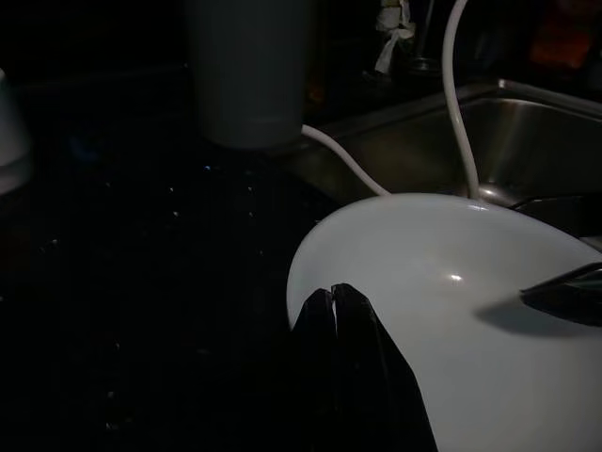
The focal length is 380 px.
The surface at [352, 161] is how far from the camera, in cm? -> 43.4 cm
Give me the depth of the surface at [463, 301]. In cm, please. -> 18.9 cm
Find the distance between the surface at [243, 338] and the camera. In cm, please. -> 19.6 cm
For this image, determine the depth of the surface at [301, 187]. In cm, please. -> 30.8 cm
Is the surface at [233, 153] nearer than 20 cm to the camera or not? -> no
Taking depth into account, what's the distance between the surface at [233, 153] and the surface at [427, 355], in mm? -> 248 mm
